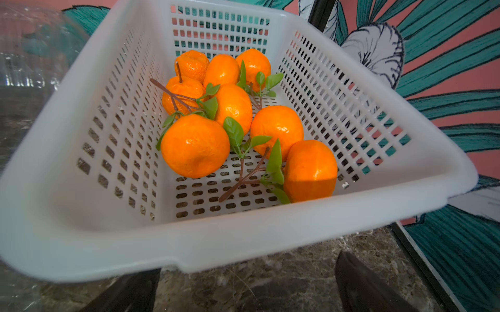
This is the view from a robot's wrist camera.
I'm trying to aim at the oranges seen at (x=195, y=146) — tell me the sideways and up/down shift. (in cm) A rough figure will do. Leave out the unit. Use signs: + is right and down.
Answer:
(-4, -4)
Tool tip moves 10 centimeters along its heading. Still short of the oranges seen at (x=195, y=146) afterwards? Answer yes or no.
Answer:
no
